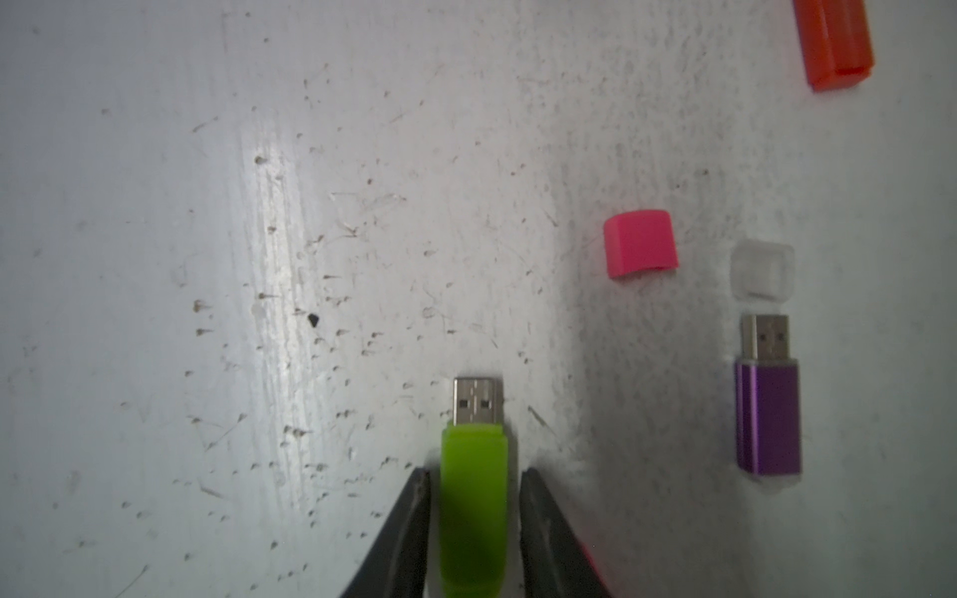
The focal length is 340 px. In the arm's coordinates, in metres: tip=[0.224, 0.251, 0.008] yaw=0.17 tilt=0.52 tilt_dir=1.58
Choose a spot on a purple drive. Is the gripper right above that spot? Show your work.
Purple drive: pixel (768, 414)
Going straight down, the gripper lands at: (477, 488)
Offset right in the image ~ 0.087 m
Offset up in the image ~ 0.018 m
Image right, in the arm's axes = (cos(yaw), sin(yaw)) = (cos(0.17), sin(0.17)) = (0.986, 0.169)
Image up, in the arm's axes = (-sin(yaw), cos(yaw)) = (-0.169, 0.986)
Move = offset right * image right + offset up * image up = 0.087 * (0.986, 0.169) + 0.018 * (-0.169, 0.986) = (0.083, 0.032) m
Goal = tip + move = (0.224, 0.251) + (0.083, 0.032) = (0.307, 0.283) m
Length of the move = sqrt(0.083**2 + 0.032**2) = 0.089 m
Lined up (within 0.02 m)? 0.089 >= 0.02, so no
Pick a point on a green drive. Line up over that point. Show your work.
Green drive: pixel (475, 466)
Going straight down, the gripper lands at: (477, 488)
Offset right in the image ~ -0.001 m
Offset up in the image ~ 0.007 m
Image right, in the arm's axes = (cos(yaw), sin(yaw)) = (cos(0.17), sin(0.17)) = (0.986, 0.169)
Image up, in the arm's axes = (-sin(yaw), cos(yaw)) = (-0.169, 0.986)
Move = offset right * image right + offset up * image up = -0.001 * (0.986, 0.169) + 0.007 * (-0.169, 0.986) = (-0.002, 0.007) m
Goal = tip + move = (0.224, 0.251) + (-0.002, 0.007) = (0.222, 0.258) m
Length of the move = sqrt((-0.002)**2 + 0.007**2) = 0.007 m
Lined up already (within 0.02 m)? 0.007 < 0.02, so yes
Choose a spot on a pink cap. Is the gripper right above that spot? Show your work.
Pink cap: pixel (641, 243)
Going straight down, the gripper lands at: (477, 488)
Offset right in the image ~ 0.047 m
Offset up in the image ~ 0.065 m
Image right, in the arm's axes = (cos(yaw), sin(yaw)) = (cos(0.17), sin(0.17)) = (0.986, 0.169)
Image up, in the arm's axes = (-sin(yaw), cos(yaw)) = (-0.169, 0.986)
Move = offset right * image right + offset up * image up = 0.047 * (0.986, 0.169) + 0.065 * (-0.169, 0.986) = (0.035, 0.072) m
Goal = tip + move = (0.224, 0.251) + (0.035, 0.072) = (0.259, 0.323) m
Length of the move = sqrt(0.035**2 + 0.072**2) = 0.080 m
Lined up (within 0.02 m)? 0.080 >= 0.02, so no
